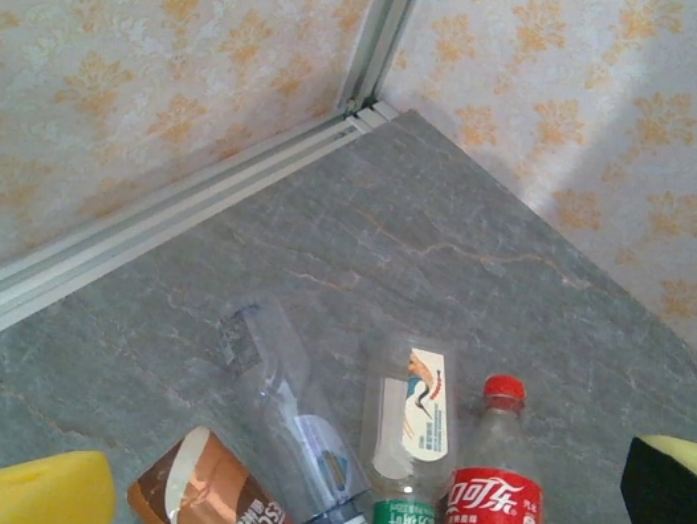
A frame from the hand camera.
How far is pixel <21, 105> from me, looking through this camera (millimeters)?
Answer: 346 millimeters
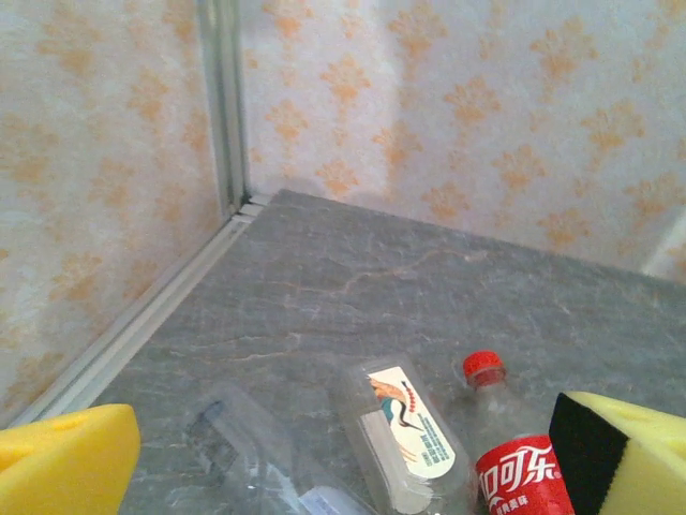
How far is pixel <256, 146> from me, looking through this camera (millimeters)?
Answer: 569 millimeters
